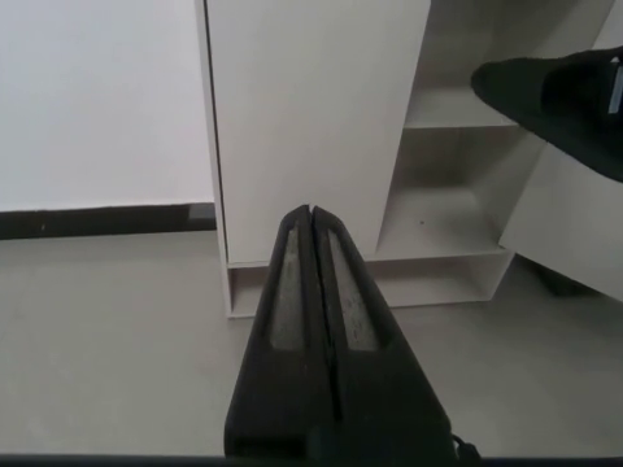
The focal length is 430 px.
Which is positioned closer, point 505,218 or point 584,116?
point 584,116

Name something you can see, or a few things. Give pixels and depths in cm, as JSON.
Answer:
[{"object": "slippers", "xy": [576, 105], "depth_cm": 32.3}]

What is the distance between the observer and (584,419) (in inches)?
23.35

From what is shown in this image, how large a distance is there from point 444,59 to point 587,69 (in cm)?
39.1

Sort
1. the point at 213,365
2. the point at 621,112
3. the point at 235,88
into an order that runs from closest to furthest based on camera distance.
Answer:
the point at 621,112 < the point at 235,88 < the point at 213,365

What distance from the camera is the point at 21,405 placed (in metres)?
0.52

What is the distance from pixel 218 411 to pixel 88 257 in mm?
371

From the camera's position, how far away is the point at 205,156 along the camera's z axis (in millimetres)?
704

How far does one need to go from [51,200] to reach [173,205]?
0.686 ft

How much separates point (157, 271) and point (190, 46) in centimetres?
36.5

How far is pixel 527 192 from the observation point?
575mm

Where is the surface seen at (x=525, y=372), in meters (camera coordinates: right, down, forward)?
(0.311, 0.204, 0.641)

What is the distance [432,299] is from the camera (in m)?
0.73

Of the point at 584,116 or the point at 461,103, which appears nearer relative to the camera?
the point at 584,116

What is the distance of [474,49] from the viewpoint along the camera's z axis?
671 millimetres

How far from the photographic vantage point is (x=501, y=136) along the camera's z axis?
0.64m

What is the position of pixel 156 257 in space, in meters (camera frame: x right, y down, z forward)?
(-0.276, 0.042, 0.729)

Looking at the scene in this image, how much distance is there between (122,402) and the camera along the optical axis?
0.54 meters
